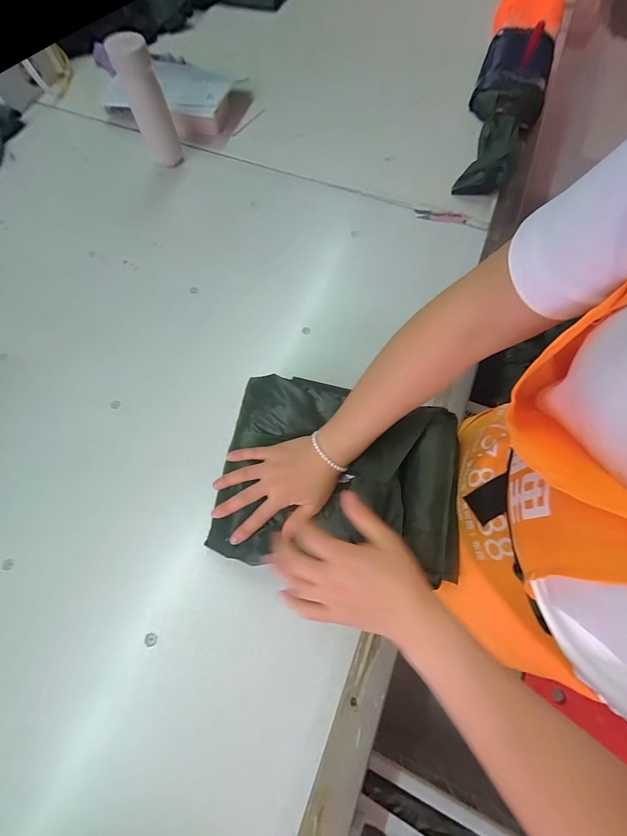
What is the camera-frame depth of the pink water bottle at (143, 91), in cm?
59.6
